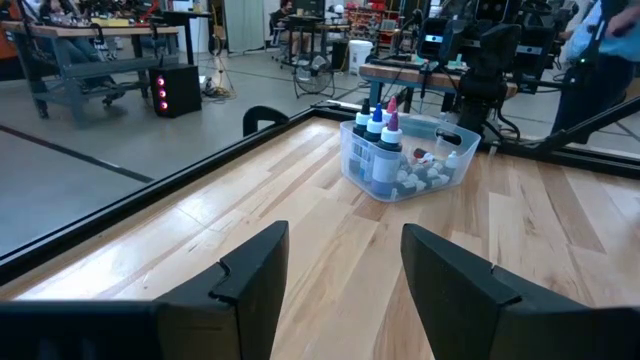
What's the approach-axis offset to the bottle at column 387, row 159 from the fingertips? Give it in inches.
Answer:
13.1 in or so.
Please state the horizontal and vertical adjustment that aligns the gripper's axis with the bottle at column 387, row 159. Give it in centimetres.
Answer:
Move the gripper 7.8 cm to the right and 6.6 cm down.
